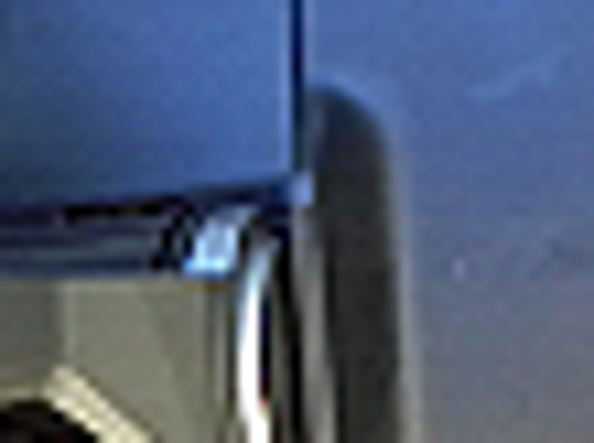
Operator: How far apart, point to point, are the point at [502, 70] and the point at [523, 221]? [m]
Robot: Roughly 0.060 m
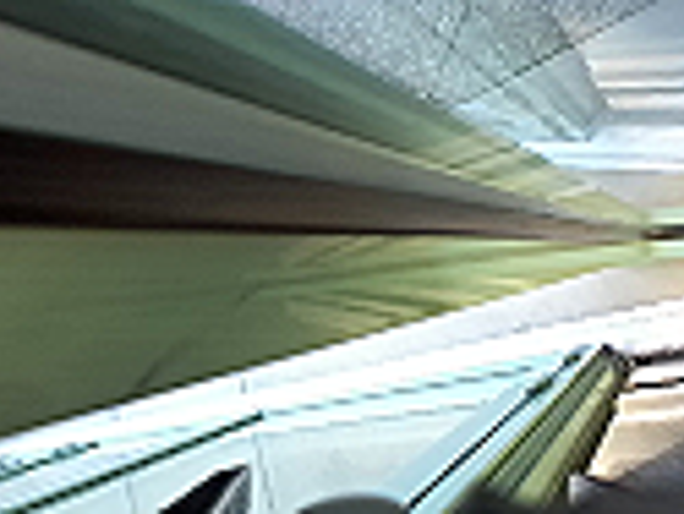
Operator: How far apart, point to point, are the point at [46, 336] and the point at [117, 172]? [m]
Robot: Roughly 0.042 m
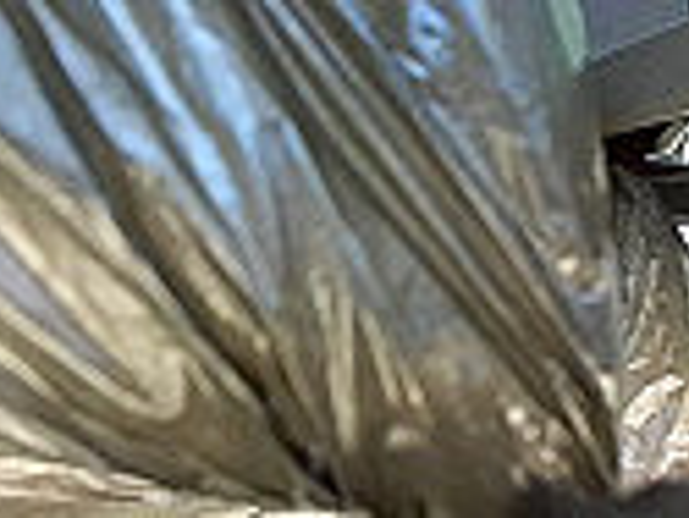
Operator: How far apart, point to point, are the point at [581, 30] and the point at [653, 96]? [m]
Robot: Roughly 0.041 m
